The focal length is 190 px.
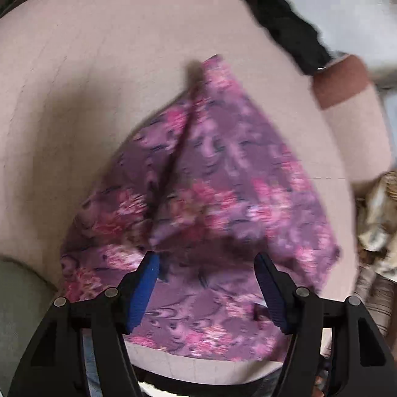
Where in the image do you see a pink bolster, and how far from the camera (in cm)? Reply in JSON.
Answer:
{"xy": [358, 122], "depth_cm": 41.5}

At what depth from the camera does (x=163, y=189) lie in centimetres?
15.7

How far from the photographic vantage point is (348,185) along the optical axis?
0.530m

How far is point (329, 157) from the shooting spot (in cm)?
42.3

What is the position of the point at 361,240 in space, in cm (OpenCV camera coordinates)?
(63.2, 15.8, 51.3)

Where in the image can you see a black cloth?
[294,34]

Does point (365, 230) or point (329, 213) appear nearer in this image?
point (329, 213)

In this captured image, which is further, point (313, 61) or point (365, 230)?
point (365, 230)

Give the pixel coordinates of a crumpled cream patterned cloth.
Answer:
(392, 223)

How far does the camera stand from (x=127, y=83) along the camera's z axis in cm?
16.1

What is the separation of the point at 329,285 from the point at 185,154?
1.751 feet

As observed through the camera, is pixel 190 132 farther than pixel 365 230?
No

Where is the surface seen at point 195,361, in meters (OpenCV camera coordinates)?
(-0.007, 0.217, 0.180)

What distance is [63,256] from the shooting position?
0.380 feet

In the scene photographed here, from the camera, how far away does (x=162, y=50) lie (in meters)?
0.183

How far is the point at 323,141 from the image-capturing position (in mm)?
406

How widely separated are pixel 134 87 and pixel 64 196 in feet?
0.419

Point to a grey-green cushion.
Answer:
(7, 306)

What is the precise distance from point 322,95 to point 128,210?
64.2 centimetres

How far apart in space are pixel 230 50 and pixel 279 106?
0.139m

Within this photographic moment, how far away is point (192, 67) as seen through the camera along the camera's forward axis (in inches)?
8.00
